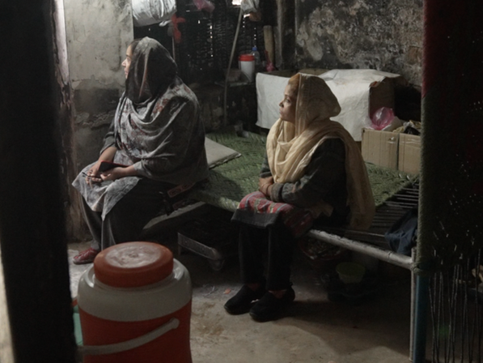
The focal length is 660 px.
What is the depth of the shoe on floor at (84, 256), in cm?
398.4
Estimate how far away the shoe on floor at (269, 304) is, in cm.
341.0
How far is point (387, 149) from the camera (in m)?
4.203
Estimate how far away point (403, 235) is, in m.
3.039
